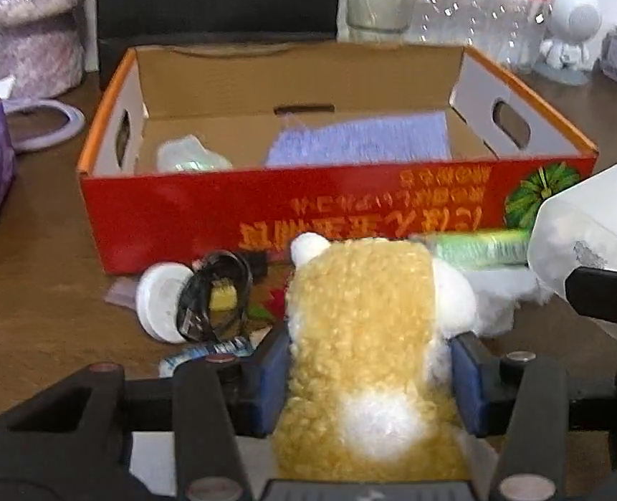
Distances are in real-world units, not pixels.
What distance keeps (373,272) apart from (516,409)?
6.7 centimetres

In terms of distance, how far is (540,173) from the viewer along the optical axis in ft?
1.030

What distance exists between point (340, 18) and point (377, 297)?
1.800 feet

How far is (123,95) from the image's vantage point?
15.37 inches

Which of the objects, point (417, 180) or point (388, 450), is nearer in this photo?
point (388, 450)

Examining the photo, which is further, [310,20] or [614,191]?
[310,20]

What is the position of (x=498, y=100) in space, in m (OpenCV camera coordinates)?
(0.169, -0.133, 0.445)

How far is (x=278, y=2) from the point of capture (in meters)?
0.501

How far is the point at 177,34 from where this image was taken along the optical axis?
510mm

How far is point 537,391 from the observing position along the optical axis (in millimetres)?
86

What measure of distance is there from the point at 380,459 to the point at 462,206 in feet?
0.757

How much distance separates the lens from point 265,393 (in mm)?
107

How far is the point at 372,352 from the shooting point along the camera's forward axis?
0.129m

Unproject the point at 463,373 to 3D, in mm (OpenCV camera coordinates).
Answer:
(35, 29, 117)

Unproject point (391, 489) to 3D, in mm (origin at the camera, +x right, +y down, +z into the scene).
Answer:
(10, 30, 63)

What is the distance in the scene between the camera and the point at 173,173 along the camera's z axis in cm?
27.8

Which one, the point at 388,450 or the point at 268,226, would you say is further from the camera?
the point at 268,226

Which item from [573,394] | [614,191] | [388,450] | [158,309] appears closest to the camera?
[573,394]

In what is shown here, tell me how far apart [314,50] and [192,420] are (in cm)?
44.1

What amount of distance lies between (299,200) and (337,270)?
15.7 centimetres

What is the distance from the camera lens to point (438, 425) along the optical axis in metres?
0.120

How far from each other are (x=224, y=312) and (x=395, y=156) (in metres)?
0.183

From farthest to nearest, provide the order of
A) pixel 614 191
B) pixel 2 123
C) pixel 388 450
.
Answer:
pixel 2 123 → pixel 614 191 → pixel 388 450
